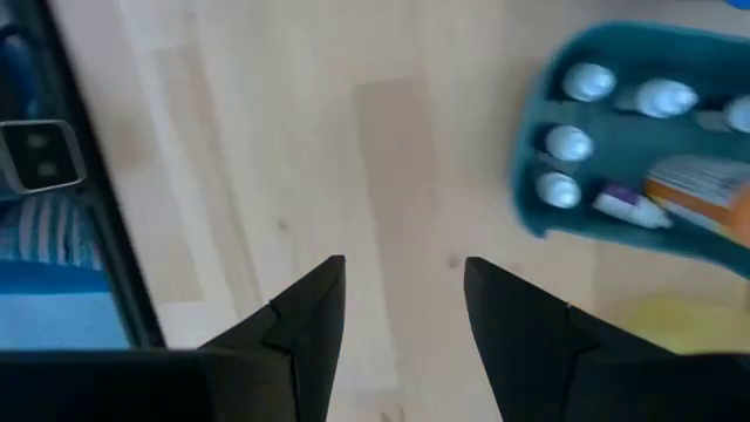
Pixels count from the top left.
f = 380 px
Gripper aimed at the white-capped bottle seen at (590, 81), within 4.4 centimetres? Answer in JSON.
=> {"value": false}
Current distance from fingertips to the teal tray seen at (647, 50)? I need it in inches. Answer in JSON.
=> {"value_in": 6.7}
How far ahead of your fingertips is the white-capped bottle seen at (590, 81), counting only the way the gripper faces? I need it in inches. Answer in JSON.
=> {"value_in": 3.9}
